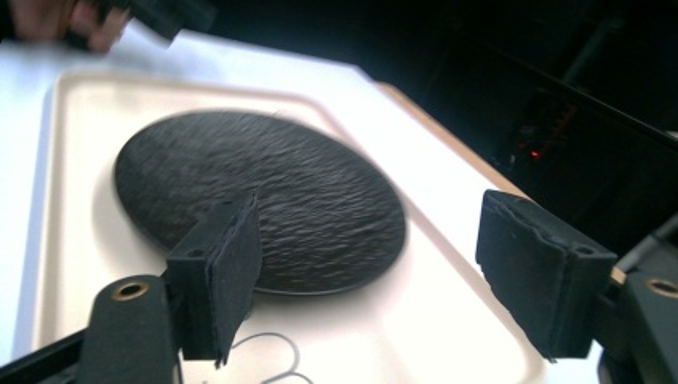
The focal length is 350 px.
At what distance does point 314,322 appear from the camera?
20.1 centimetres

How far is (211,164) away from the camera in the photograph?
0.27 m

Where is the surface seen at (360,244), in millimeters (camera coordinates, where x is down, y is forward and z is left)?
(37, 244, -16)

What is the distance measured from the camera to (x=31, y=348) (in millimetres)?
144

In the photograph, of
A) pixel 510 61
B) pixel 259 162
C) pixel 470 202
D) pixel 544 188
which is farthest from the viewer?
pixel 544 188

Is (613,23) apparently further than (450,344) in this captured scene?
Yes

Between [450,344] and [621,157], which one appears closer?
[450,344]

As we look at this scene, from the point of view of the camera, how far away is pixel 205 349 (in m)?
0.07

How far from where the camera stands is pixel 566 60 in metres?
1.73

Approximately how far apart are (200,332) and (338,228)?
0.629 ft

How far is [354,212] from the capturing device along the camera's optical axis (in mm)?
274

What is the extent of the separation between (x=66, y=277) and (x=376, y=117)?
1.371 feet

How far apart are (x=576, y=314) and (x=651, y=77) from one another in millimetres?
1902

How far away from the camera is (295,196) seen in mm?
277

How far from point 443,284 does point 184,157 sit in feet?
0.71

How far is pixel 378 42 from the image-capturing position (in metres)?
1.32

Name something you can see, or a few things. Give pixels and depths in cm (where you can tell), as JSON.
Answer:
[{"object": "beige tray", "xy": [79, 160], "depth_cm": 23.9}, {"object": "round black textured plate", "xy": [256, 192]}]

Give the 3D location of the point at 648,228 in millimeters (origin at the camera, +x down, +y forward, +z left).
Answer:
(147, 1397, -1255)
